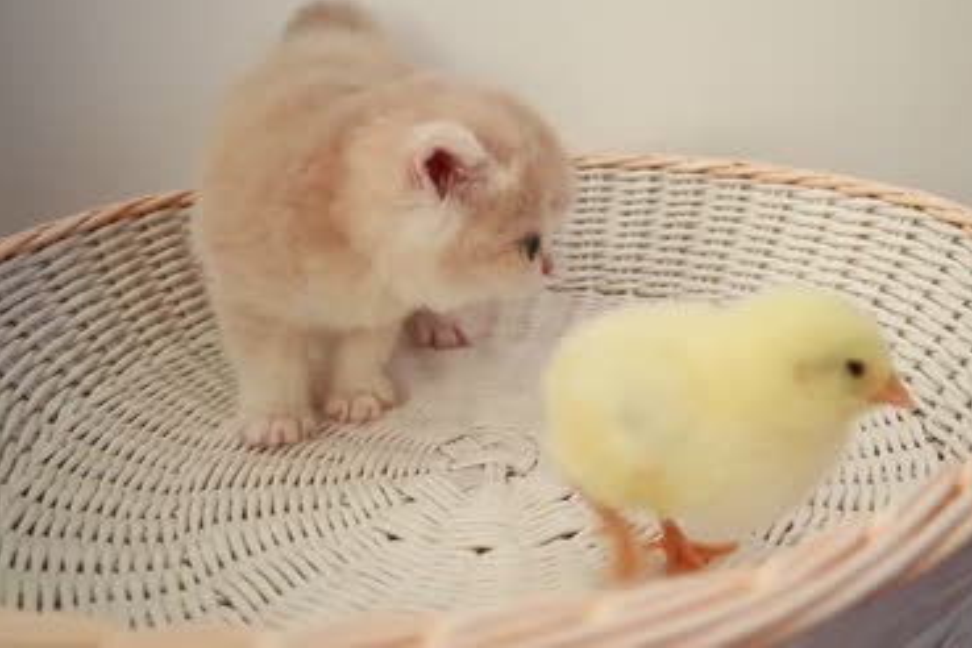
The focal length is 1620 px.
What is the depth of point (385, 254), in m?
0.469
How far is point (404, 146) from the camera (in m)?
0.450
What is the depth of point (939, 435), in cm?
48.4
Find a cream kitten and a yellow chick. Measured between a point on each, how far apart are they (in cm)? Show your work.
Cream kitten: pixel (362, 217), depth ≈ 46.3 cm
Yellow chick: pixel (709, 412), depth ≈ 38.3 cm
Offset in the image plane ≈ 10.8 cm
Depth offset = 46.3 − 38.3 = 8.0 cm
Total distance = √(offset in the image plane² + depth offset²) = √(10.8² + 8.0²) = 13.4 cm
